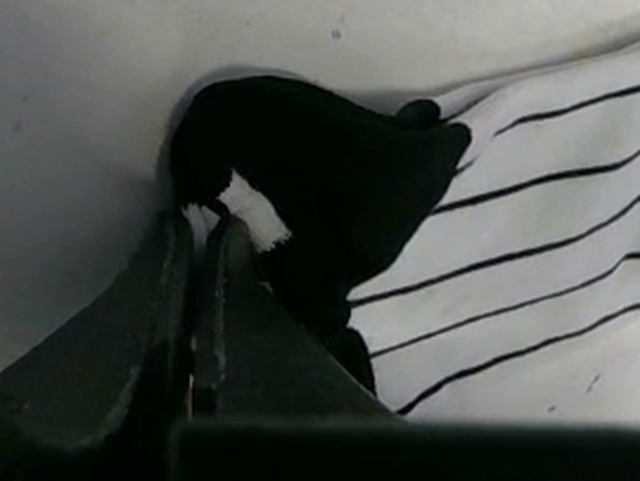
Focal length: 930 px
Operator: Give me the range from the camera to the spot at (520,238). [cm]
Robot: It's 20.6 cm away.
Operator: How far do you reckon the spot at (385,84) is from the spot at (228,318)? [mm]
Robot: They're about 76 mm apart.
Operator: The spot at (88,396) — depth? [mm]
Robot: About 78 mm.
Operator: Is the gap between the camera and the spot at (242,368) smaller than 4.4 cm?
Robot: no
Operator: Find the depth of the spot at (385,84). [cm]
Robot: I'd estimate 16.3 cm.
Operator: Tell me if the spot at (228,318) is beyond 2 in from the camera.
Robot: yes
